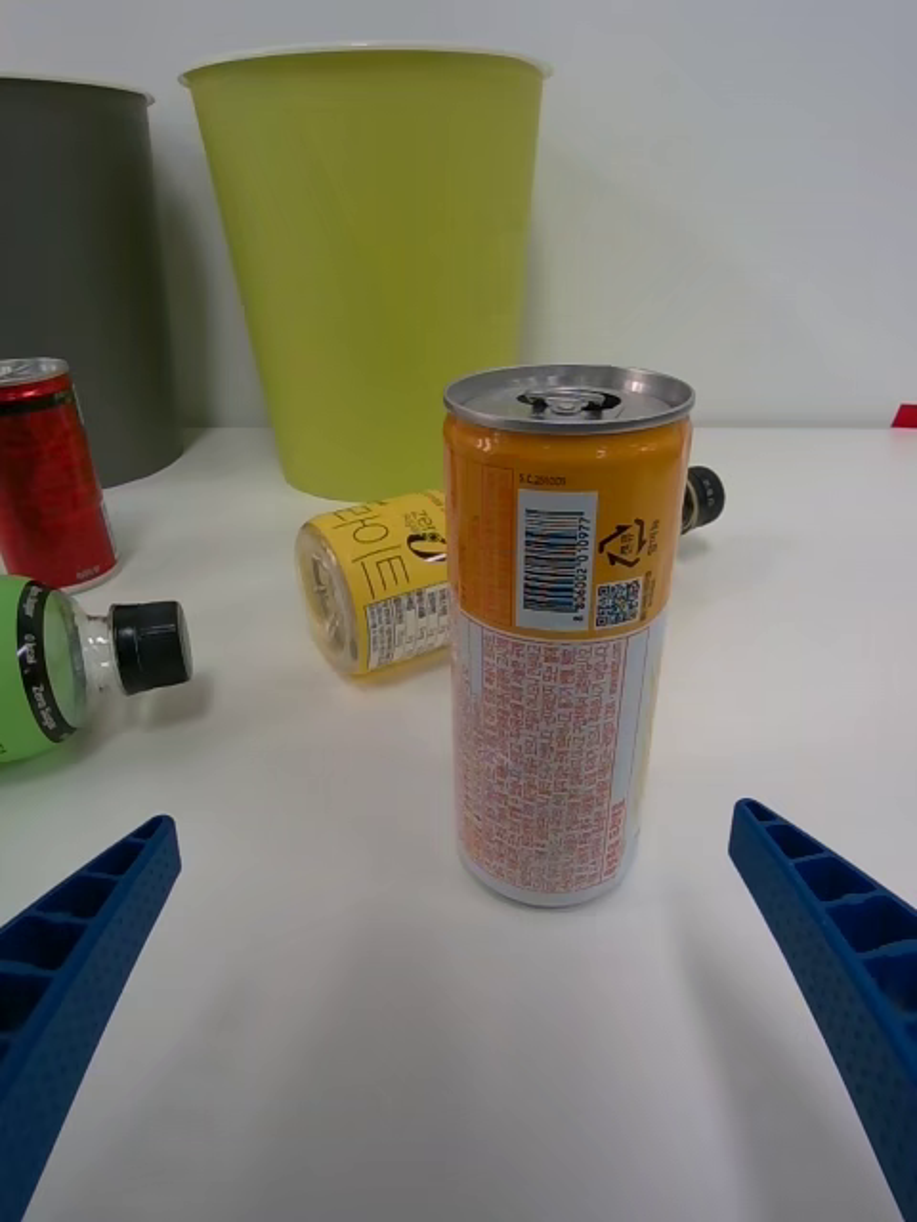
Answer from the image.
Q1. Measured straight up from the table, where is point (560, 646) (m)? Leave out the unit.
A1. 0.088

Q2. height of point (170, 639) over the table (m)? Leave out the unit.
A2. 0.038

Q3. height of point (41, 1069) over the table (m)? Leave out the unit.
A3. 0.079

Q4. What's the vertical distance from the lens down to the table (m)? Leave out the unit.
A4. 0.173

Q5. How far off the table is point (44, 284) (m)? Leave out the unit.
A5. 0.128

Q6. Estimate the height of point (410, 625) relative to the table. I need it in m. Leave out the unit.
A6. 0.031

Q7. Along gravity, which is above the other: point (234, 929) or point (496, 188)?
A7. point (496, 188)

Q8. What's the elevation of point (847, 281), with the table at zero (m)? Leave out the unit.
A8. 0.108

